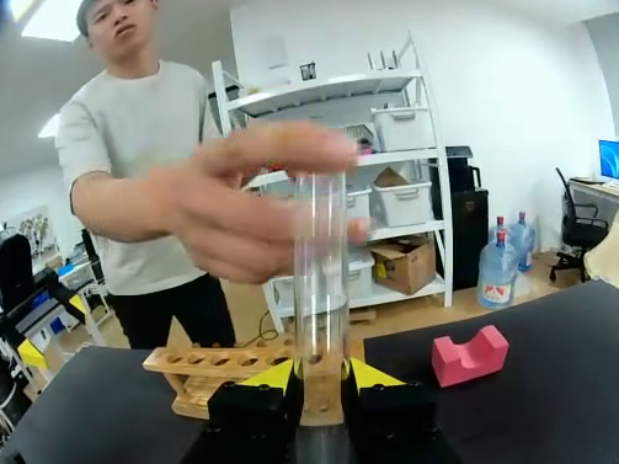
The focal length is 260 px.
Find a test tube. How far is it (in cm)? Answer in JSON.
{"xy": [320, 244], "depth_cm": 9.6}
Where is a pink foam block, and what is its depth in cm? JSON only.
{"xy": [476, 358], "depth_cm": 24.0}
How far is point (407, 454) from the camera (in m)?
0.06
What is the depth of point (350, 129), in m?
1.33
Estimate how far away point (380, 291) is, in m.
1.62
